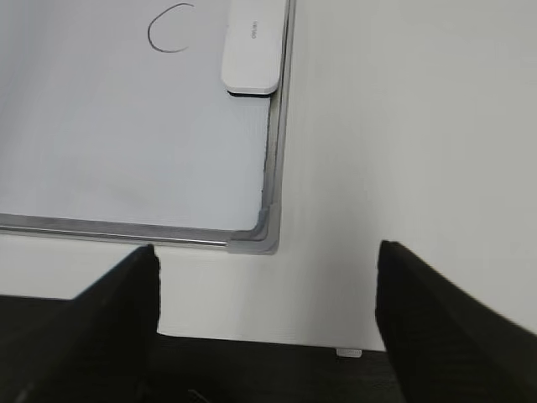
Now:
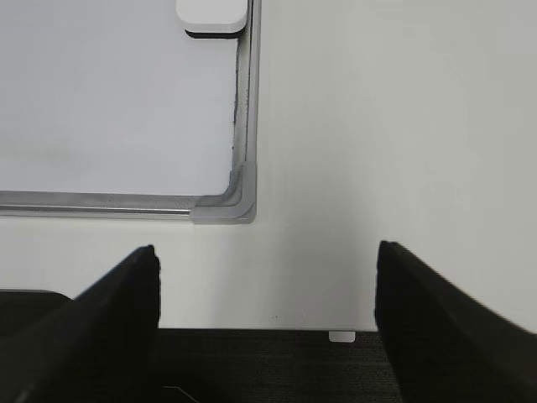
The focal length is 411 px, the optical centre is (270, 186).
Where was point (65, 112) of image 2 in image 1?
[128, 155]
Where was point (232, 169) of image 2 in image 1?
[261, 209]
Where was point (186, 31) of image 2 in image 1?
[228, 91]
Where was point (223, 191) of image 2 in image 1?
[253, 228]
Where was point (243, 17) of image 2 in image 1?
[276, 82]
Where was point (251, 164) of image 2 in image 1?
[276, 206]
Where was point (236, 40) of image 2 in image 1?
[268, 99]
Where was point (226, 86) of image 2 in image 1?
[259, 139]
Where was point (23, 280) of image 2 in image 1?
hidden
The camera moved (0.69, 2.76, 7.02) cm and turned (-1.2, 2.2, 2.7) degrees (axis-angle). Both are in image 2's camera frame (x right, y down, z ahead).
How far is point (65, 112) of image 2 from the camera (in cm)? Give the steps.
Match in image 1: (128, 155)
Lens distortion: small
With the camera's turn undone = (128, 155) rotated by (1.2, -2.2, -2.7) degrees = (108, 153)
Shift in x = 108 − 65 = 43 px
Pixels from centre = 108 − 270 = -162 px
Depth = (focal length × move right − pixels from centre × move ahead) ÷ shift = (411 × 0.69 − (-162) × 7.02) ÷ 43 = (283.59 − (-1137.24)) ÷ 43 = 1420.83 ÷ 43 = 33.0 cm
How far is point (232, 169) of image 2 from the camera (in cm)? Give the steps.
Match in image 1: (261, 209)
Lens distortion: small
With the camera's turn undone = (261, 209) rotated by (1.2, -2.2, -2.7) degrees = (246, 201)
Shift in y = 201 − 169 = 32 px
Pixels from centre = 201 − 186 = 15 px
Depth = (focal length × move down − pixels from centre × move ahead) ÷ shift = (411 × 2.76 − 15 × 7.02) ÷ 32 = (1134.36 − 105.3) ÷ 32 = 1029.06 ÷ 32 = 32.2 cm
